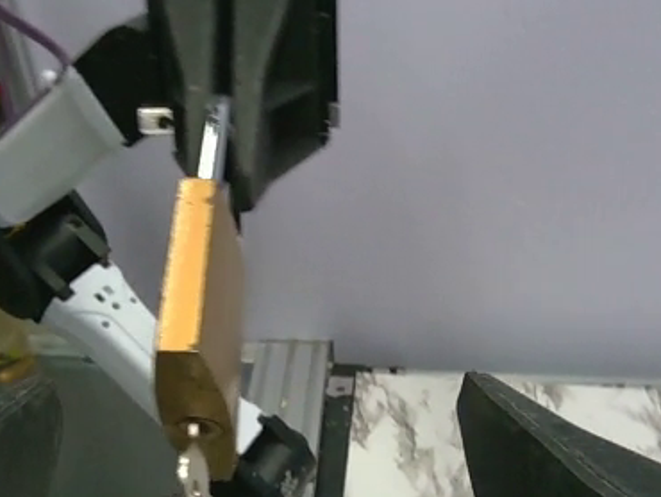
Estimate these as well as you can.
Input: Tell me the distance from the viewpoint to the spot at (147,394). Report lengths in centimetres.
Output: 54.8 centimetres
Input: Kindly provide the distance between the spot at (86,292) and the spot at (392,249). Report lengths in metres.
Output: 0.365 metres
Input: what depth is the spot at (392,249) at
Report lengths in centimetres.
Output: 79.7 centimetres
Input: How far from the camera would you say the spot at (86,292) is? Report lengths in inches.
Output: 21.4 inches
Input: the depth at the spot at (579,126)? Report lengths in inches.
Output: 27.6 inches
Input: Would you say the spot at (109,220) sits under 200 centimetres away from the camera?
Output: yes
